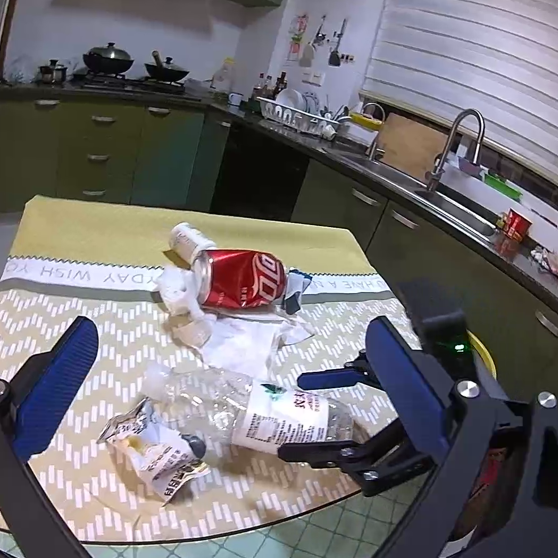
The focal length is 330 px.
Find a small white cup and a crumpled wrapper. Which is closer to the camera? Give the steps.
Small white cup: at (189, 241), depth ~ 45.7 cm
Crumpled wrapper: at (159, 451), depth ~ 19.4 cm
Compare the depths: 19.4 < 45.7
Closer: crumpled wrapper
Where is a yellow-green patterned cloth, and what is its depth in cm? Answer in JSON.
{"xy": [106, 334], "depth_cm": 31.7}
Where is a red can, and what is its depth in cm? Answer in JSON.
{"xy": [244, 281], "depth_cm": 39.4}
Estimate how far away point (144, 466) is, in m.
0.18
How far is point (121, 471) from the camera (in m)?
0.19
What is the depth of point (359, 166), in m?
1.19
